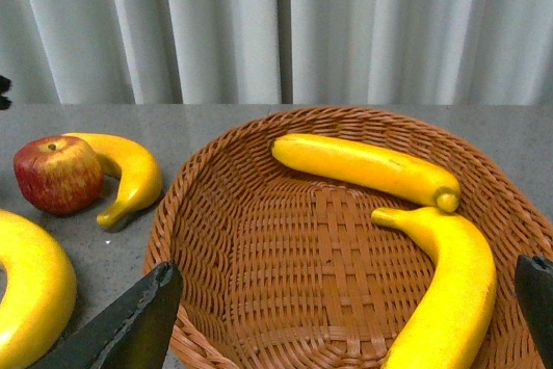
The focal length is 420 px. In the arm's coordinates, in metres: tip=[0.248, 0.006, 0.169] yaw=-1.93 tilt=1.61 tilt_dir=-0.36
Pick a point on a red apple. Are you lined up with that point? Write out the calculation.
Red apple: at (57, 167)
Where the gripper would land, going straight down: below the picture
Gap right in the picture ≈ -0.226 m
Gap up in the picture ≈ 0.247 m
Picture right, in the arm's axes = (cos(yaw), sin(yaw)) = (cos(-1.93), sin(-1.93)) = (-0.352, -0.936)
Picture up, in the arm's axes = (-sin(yaw), cos(yaw)) = (0.936, -0.352)
Move = gap right * picture right + gap up * picture up = -0.226 * (-0.352, -0.936) + 0.247 * (0.936, -0.352) = (0.311, 0.125) m
Goal = tip + move = (0.248, 0.006) + (0.311, 0.125) = (0.559, 0.131) m
Distance to move = sqrt(0.311^2 + 0.125^2) = 0.335 m
Lined up (within 0.02 m)? 0.335 >= 0.02, so no
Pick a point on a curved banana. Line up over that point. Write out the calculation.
Curved banana: at (32, 315)
Where the gripper would land, going straight down: below the picture
Gap right in the picture ≈ -0.172 m
Gap up in the picture ≈ 0.101 m
Picture right, in the arm's axes = (cos(yaw), sin(yaw)) = (cos(-1.93), sin(-1.93)) = (-0.352, -0.936)
Picture up, in the arm's axes = (-sin(yaw), cos(yaw)) = (0.936, -0.352)
Move = gap right * picture right + gap up * picture up = -0.172 * (-0.352, -0.936) + 0.101 * (0.936, -0.352) = (0.155, 0.125) m
Goal = tip + move = (0.248, 0.006) + (0.155, 0.125) = (0.403, 0.131) m
Distance to move = sqrt(0.155^2 + 0.125^2) = 0.199 m
Already lined up (within 0.02 m)? 0.199 >= 0.02, so no
